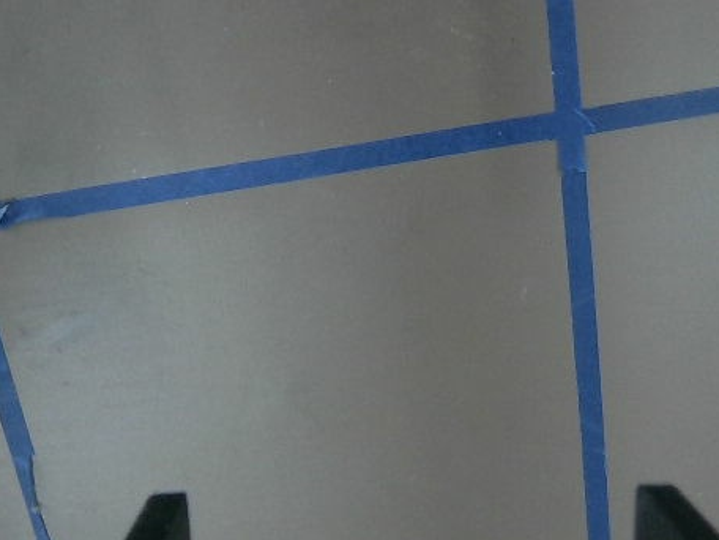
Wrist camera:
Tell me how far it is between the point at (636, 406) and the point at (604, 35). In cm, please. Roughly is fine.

15 cm.

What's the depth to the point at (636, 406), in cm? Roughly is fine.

31 cm.

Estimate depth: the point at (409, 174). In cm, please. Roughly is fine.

27 cm.

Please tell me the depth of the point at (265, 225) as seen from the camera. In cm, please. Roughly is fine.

28 cm.

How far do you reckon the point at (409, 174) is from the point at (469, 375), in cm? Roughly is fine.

9 cm.

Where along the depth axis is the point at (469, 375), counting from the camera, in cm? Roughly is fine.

30 cm.

